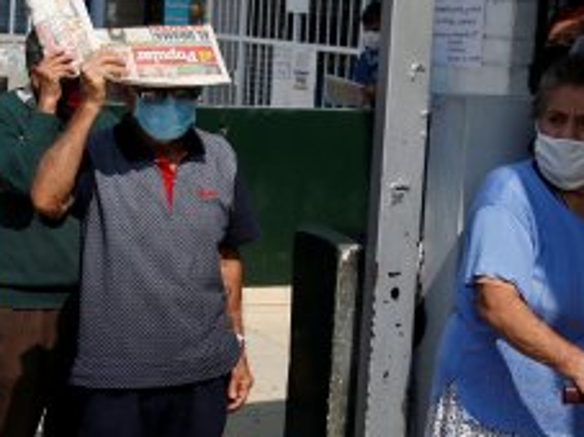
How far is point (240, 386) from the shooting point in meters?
4.32

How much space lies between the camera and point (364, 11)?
10.5 meters

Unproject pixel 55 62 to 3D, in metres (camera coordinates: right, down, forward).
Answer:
(-0.62, -0.41, 4.17)

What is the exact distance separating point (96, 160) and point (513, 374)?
1.19 m

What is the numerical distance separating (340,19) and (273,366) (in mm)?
4107

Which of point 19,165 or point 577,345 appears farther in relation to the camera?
point 19,165

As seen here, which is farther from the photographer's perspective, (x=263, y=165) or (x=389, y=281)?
(x=263, y=165)

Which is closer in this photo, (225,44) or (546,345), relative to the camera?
(546,345)

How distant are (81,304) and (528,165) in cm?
119

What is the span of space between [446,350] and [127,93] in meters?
1.05

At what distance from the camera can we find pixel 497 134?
3.94m

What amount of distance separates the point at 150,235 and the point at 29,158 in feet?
2.22

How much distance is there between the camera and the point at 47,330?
16.0 ft

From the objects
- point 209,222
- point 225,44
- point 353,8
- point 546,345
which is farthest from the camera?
point 225,44

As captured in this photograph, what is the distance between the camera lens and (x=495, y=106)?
3911 millimetres

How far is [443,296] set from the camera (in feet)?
13.2

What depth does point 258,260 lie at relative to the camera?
986 centimetres

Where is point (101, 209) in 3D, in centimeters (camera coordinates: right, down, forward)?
(-48, -2, 401)

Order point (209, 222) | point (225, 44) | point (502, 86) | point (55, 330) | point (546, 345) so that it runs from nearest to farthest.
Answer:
point (546, 345), point (209, 222), point (55, 330), point (502, 86), point (225, 44)

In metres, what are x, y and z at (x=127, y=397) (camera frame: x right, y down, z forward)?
(-0.42, 0.46, 4.04)

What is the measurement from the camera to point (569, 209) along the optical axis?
3696mm

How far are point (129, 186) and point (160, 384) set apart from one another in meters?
0.51

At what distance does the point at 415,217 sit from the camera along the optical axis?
3954 mm
